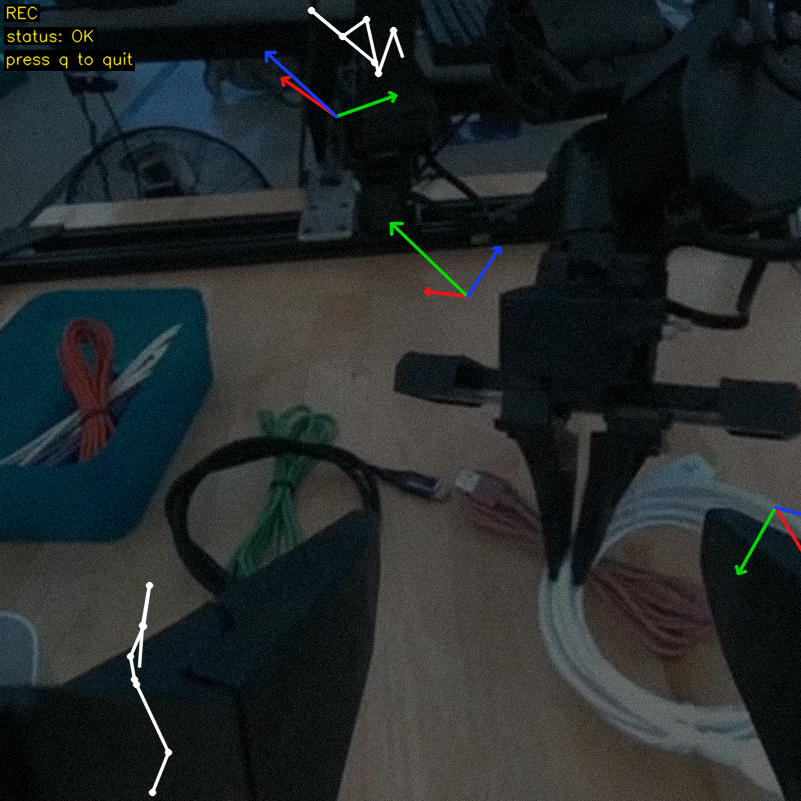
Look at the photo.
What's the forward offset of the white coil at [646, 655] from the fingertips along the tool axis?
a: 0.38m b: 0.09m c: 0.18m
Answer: c
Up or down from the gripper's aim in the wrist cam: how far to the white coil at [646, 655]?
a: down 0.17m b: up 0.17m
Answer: a
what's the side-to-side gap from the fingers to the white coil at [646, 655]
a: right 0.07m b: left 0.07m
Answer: a
